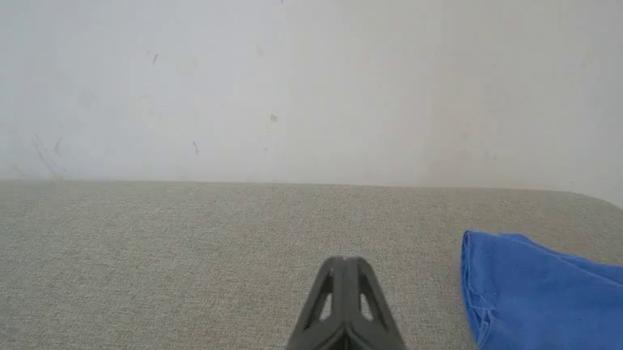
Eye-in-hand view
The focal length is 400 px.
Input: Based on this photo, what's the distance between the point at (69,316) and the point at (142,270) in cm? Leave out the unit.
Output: 6.0
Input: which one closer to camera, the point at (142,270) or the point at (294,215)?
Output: point at (142,270)
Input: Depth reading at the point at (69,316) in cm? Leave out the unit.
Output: 26.9
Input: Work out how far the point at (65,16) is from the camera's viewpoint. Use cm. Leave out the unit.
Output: 59.4
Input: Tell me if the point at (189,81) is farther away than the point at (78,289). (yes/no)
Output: Yes.
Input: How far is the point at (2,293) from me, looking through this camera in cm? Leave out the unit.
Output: 29.5
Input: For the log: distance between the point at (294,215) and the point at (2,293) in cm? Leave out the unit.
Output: 23.5
